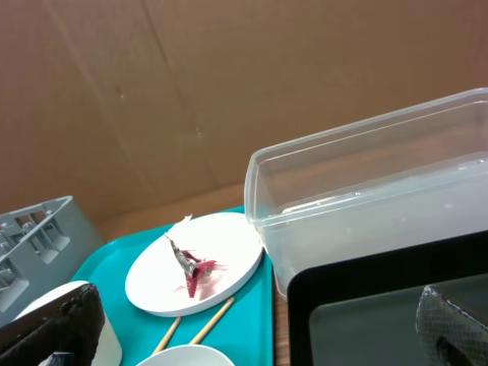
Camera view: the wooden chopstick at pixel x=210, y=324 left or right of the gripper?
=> left
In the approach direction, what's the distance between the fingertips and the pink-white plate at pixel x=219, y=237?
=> 31.3 cm
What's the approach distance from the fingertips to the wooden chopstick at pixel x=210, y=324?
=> 16.9 cm
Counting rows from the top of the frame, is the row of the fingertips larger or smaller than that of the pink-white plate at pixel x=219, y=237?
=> larger
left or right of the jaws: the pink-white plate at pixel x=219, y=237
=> left
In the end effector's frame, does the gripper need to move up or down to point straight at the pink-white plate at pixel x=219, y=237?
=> down
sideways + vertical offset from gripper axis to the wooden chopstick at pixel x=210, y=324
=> left by 4.9 cm / down by 19.7 cm
